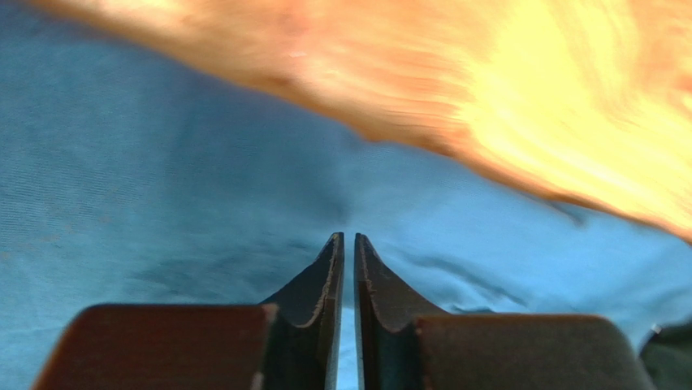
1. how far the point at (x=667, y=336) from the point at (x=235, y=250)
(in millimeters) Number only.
587
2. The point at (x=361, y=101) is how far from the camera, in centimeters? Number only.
15
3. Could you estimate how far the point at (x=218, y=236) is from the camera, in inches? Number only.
6
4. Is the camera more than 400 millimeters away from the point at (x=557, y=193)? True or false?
false
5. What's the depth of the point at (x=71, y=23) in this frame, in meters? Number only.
0.10
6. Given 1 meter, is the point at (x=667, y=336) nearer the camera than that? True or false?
true
